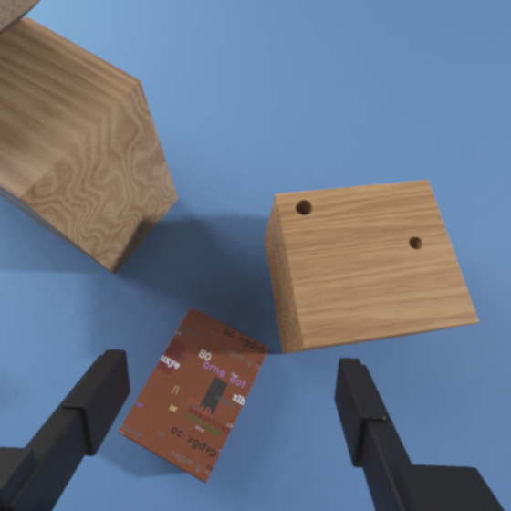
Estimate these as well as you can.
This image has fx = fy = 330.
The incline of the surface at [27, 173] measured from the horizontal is 0 deg.
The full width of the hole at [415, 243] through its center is 7 mm.
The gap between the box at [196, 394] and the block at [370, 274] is 10 mm.
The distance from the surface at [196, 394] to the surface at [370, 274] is 113 mm.
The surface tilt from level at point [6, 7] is 54 deg.
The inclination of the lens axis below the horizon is 70 deg.
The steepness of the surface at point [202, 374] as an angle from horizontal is 0 deg.
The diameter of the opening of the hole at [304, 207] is 9 mm.
